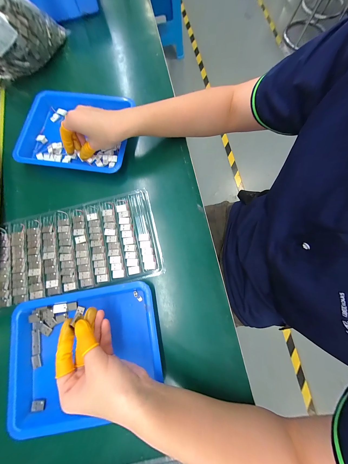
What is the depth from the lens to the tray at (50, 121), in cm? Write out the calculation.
Edge pixels: (21, 129), (126, 142)
True size across the line of sight ≈ 22.0 cm
Size in the image = √((126 − 21)² + (142 − 129)²) = 106 px
Focal length ≈ 160 px
Depth = focal length × true size / size in the image = 160 × 22.0 / 106 = 33.2 cm
